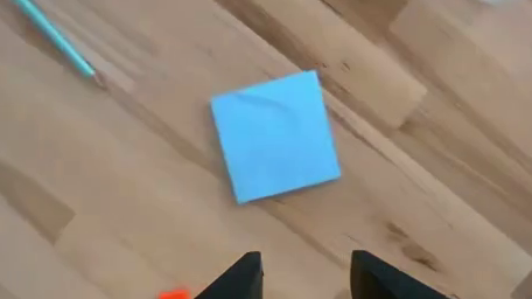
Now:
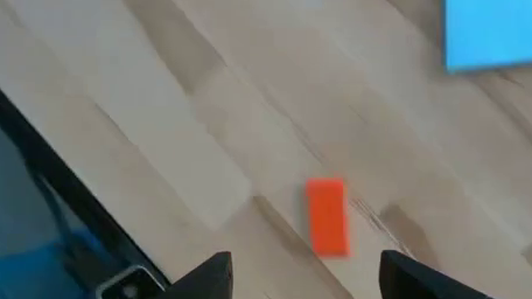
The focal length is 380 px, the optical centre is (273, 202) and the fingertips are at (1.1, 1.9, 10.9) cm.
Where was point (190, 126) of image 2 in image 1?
[57, 268]
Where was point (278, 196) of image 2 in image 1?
out of view
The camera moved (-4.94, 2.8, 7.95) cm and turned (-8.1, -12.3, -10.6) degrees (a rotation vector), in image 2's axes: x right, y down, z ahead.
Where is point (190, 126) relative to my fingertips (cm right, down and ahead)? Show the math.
Match in image 1: (57, 268)
Lens distortion: small
With the camera's turn undone = (57, 268) rotated by (8.1, 12.3, 10.6) degrees = (153, 181)
Shift in y = 181 − 126 = 55 px
Pixels from centre = 181 − 202 = -21 px
Depth = (focal length × move down − pixels from centre × move ahead) ÷ shift = (380 × 2.8 − (-21) × 7.95) ÷ 55 = (1064 − (-166.95)) ÷ 55 = 1230.95 ÷ 55 = 22.4 cm
Right of the camera = (x − centre x) × depth ÷ focal length = (190 − 273) × 22.4 ÷ 380 = -4.9 cm
Down from the camera = (y − centre y) × depth ÷ focal length = (126 − 202) × 22.4 ÷ 380 = -4.5 cm
Offset = (right, down, depth) − fingertips = (-4.9, -4.5, 22.4) − (1.1, 1.9, 10.9) = (-6.0, -6.4, 11.5) cm
Would closing now pinch that exact spot? no
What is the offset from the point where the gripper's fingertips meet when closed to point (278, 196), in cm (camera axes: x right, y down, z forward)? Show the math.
Match in image 1: out of view, so can't triangulate
Estimated depth ≈ 22.4 cm
Right of the camera = (x − centre x) × depth ÷ focal length = (278 − 273) × 22.4 ÷ 380 = 0.3 cm
Down from the camera = (y − centre y) × depth ÷ focal length = (196 − 202) × 22.4 ÷ 380 = -0.4 cm
Offset = (right, down, depth) − fingertips = (0.3, -0.4, 22.4) − (1.1, 1.9, 10.9) = (-0.8, -2.3, 11.5) cm
Would closing now pinch that exact spot? no
